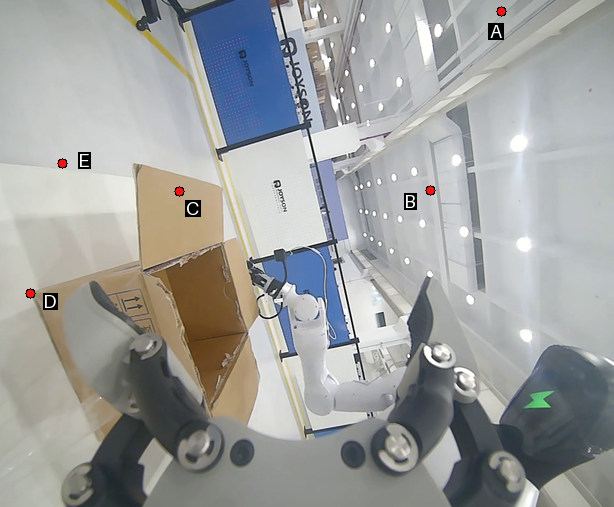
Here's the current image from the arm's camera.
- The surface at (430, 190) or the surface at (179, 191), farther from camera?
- The surface at (430, 190).
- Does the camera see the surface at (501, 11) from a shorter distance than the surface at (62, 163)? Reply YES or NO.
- NO.
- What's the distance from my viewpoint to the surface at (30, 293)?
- 29.4 centimeters.
